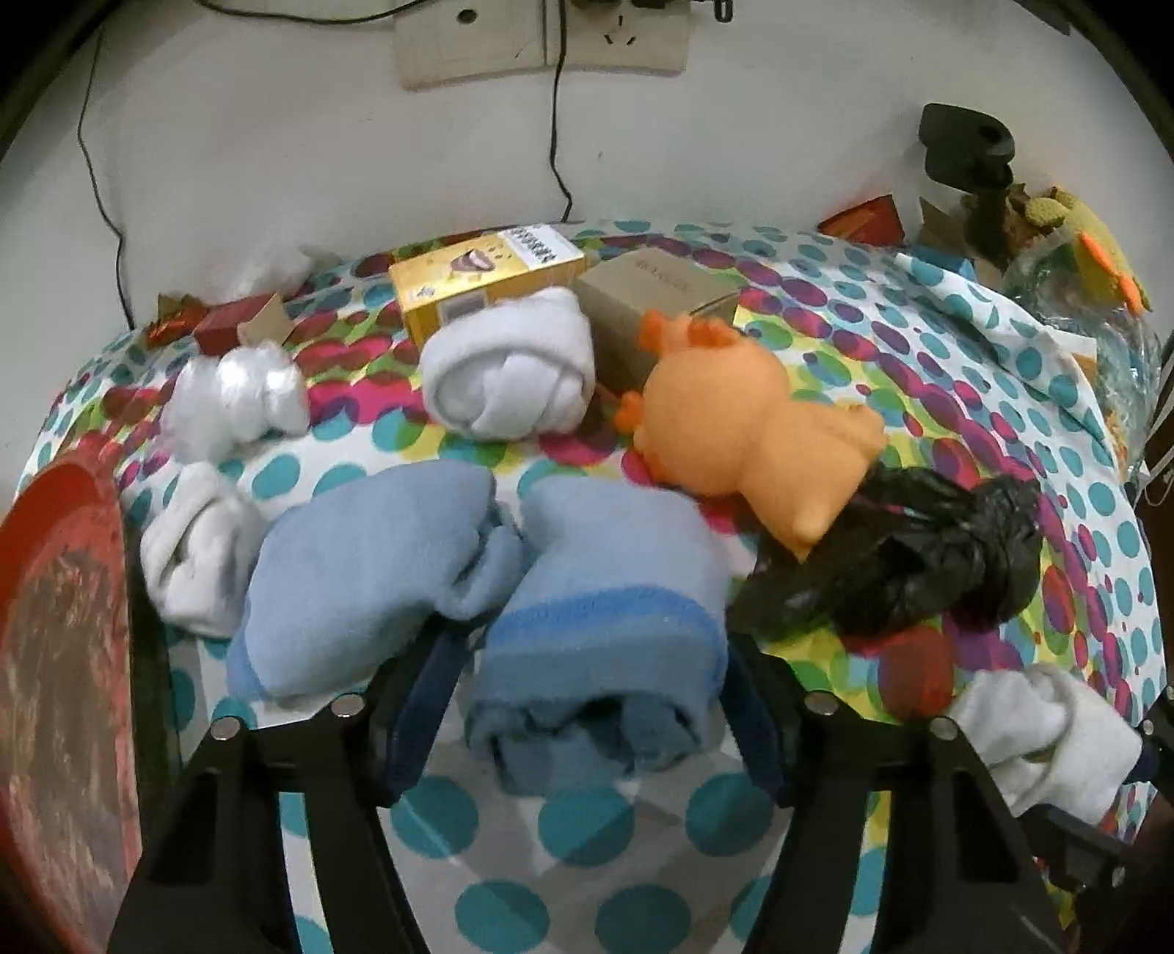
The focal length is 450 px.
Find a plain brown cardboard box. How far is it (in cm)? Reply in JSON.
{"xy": [661, 294], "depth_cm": 14.1}
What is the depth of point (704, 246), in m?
0.252
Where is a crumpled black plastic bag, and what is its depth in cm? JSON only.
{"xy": [903, 558], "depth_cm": 10.3}
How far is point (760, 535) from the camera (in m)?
0.139
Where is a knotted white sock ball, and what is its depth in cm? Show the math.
Position in the image: (511, 375)
Opposite edges: (421, 381), (593, 354)
Span in the image = sqrt((593 - 421)^2 + (381 - 354)^2) = 174 px
True span: about 5.5 cm
Depth = focal length * true span / span in the image = 450 * 5.5 / 174 = 14.2 cm
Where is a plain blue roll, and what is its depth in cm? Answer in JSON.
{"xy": [367, 580], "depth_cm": 9.1}
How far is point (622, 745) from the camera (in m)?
0.085
